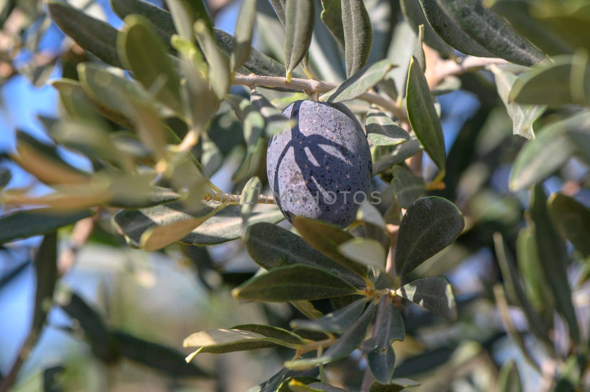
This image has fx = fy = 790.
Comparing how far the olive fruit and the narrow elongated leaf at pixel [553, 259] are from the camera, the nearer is the olive fruit.
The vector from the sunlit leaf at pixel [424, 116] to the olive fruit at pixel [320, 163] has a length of 2.4 cm.
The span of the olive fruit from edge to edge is 1.9 cm.
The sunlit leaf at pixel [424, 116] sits 15.1 cm from the camera.
